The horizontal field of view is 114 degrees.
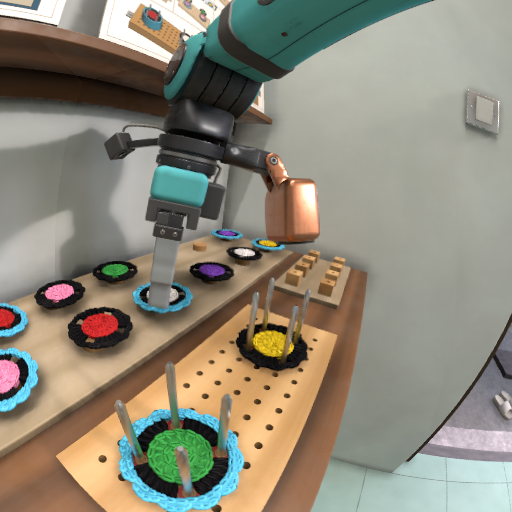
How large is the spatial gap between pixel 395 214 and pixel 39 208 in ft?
2.120

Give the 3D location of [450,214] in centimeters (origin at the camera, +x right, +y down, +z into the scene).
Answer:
(42.6, -9.1, 44.4)

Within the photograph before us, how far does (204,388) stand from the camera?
0.170 m

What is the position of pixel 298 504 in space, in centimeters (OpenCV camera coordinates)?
(2.7, 15.7, 10.6)

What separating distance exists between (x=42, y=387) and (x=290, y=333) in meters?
0.214

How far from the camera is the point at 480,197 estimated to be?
15.78 inches

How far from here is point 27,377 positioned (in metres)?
0.124

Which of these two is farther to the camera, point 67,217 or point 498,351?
point 498,351

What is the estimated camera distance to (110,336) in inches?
7.82

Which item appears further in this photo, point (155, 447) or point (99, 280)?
point (99, 280)

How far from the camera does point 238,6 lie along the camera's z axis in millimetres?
127

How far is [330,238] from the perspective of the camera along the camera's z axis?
58.3 centimetres

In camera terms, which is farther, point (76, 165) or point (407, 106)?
point (407, 106)

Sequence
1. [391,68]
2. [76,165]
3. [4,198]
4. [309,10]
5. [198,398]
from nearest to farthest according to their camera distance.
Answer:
1. [309,10]
2. [198,398]
3. [4,198]
4. [76,165]
5. [391,68]

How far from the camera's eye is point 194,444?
12.0 centimetres

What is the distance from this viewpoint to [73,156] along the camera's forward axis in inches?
10.84

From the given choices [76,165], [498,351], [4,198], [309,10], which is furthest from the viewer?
[498,351]

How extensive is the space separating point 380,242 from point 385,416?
55.0 cm

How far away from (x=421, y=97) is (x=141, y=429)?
689 millimetres

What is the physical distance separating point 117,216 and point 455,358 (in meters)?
0.836

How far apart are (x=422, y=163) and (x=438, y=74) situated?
22.7cm

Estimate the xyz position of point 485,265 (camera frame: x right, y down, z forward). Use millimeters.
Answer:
(529, 22, 424)

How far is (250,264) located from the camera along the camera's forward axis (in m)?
0.470
